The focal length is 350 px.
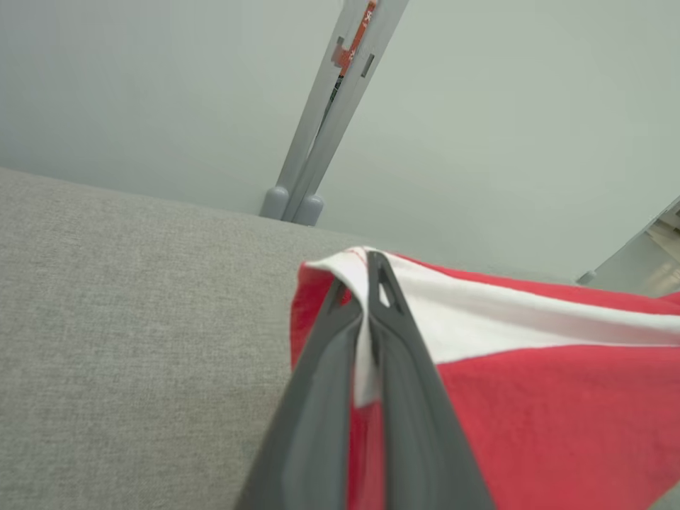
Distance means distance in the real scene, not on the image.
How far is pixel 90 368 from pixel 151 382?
29 millimetres

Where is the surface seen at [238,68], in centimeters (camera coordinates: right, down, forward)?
(-14.0, -25.9, 47.1)

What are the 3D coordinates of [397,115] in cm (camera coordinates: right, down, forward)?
(9.7, -23.5, 56.7)

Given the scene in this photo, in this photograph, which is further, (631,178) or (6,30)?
(631,178)

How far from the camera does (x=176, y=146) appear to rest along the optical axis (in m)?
0.530

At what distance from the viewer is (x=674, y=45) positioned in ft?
1.856

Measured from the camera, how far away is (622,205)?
85.2 centimetres

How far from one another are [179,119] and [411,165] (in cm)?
39.5

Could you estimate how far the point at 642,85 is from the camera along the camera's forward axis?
614 millimetres

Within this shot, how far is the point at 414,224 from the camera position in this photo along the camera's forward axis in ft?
2.463

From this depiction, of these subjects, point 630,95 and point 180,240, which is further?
point 630,95

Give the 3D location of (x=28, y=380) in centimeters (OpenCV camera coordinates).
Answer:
(-14.1, 5.7, 15.7)

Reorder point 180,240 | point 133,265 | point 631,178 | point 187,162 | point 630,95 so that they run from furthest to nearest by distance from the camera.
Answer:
point 631,178 → point 630,95 → point 187,162 → point 180,240 → point 133,265

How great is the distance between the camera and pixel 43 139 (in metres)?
0.484

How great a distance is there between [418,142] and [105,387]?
0.574 m

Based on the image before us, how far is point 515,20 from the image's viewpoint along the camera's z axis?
1.621ft

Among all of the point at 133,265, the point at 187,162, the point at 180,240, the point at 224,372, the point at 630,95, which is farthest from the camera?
the point at 630,95

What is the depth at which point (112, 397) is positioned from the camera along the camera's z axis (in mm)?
167

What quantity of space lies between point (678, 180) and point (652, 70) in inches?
15.97

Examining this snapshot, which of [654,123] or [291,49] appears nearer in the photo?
[291,49]

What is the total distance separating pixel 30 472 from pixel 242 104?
0.483 m

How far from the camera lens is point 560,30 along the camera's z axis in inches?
20.31

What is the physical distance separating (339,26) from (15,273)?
45.7cm
